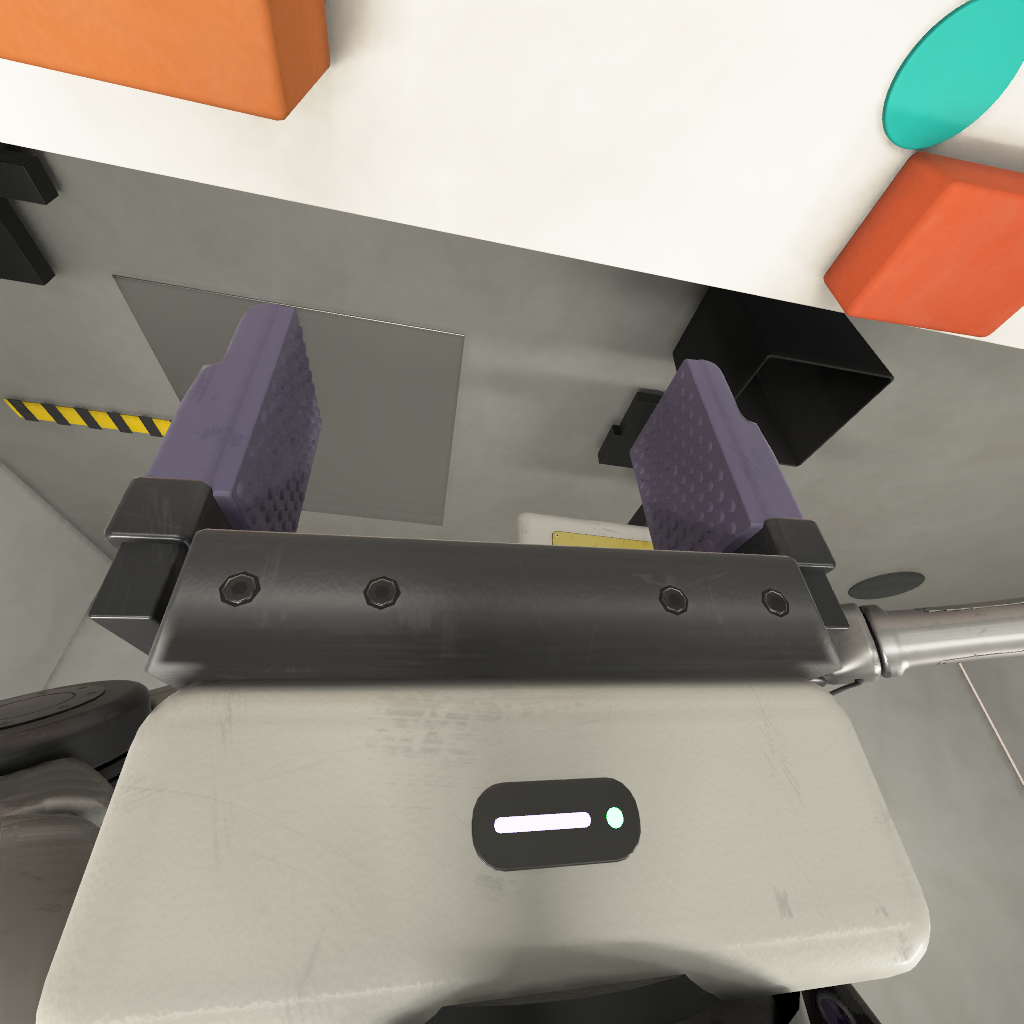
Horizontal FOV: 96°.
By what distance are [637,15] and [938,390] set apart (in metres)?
2.077

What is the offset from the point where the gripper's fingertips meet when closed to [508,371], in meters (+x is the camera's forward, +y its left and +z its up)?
(1.589, 0.008, 0.492)

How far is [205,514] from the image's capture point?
0.072 m

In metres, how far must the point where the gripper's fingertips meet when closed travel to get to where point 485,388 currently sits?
1.719

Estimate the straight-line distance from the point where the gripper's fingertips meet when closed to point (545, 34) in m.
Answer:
0.443

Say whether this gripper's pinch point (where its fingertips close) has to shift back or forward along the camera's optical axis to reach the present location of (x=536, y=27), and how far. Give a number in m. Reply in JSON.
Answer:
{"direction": "forward", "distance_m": 0.250}

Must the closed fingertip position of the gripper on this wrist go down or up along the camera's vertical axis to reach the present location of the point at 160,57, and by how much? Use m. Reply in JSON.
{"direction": "up", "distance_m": 0.257}

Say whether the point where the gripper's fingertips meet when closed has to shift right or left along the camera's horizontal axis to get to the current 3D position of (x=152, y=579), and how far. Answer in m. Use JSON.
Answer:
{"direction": "left", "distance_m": 0.046}

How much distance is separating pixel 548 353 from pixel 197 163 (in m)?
1.290

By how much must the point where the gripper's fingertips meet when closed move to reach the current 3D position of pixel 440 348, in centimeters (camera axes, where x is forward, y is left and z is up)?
(150.3, 24.9, 54.7)

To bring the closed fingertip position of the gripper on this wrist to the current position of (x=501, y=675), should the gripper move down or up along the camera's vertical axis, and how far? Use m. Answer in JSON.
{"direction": "down", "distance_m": 0.055}

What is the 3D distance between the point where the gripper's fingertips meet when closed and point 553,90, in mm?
446

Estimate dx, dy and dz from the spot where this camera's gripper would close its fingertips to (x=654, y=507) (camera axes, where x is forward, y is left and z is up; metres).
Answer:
(0.005, -0.046, -0.032)

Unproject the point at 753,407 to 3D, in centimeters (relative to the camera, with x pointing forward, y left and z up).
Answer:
(155.5, -81.8, 35.4)

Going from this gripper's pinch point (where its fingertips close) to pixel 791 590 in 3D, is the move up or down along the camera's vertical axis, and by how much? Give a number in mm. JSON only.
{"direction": "down", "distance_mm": 46}

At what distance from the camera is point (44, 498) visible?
243.4 centimetres

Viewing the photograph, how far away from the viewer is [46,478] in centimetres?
229.1

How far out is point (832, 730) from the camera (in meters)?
0.063

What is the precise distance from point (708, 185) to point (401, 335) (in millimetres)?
1293

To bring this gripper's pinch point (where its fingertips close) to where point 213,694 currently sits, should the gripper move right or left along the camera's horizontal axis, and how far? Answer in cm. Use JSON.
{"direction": "left", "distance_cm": 2.9}
